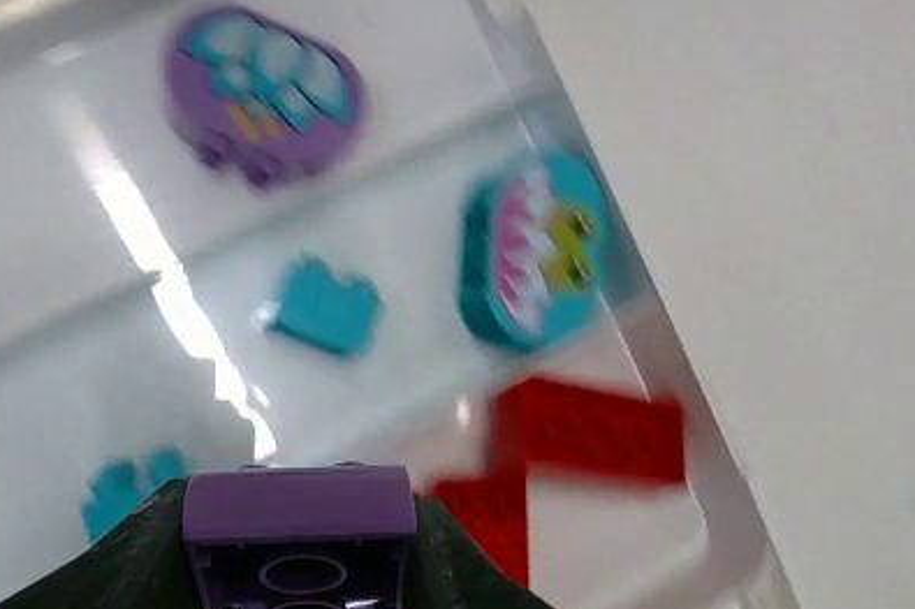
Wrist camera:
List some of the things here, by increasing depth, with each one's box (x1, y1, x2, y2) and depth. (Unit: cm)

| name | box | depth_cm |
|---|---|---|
| purple toy | [164, 5, 366, 188] | 27.4 |
| teal puzzle piece | [273, 257, 382, 359] | 28.0 |
| teal puzzle piece | [81, 447, 190, 542] | 28.8 |
| red block | [491, 377, 686, 486] | 29.4 |

